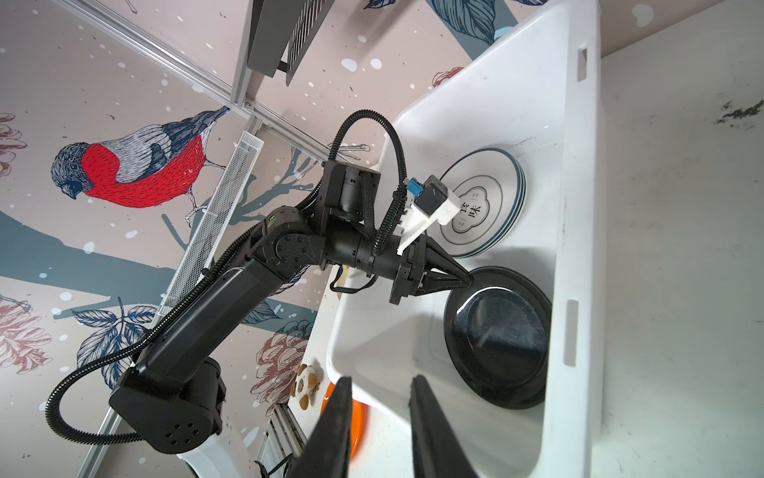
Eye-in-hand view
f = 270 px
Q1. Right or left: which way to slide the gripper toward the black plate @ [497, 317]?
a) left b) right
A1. b

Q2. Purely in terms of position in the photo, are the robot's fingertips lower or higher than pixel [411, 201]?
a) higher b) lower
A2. b

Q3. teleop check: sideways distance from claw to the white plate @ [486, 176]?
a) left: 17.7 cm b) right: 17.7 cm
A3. b

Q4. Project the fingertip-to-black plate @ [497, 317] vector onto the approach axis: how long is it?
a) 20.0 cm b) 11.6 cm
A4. a

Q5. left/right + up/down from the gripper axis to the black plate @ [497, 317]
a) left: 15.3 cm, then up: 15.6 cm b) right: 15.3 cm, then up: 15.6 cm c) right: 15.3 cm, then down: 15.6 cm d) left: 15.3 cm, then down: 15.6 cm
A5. c

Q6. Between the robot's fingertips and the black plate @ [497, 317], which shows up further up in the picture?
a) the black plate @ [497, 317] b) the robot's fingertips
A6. a

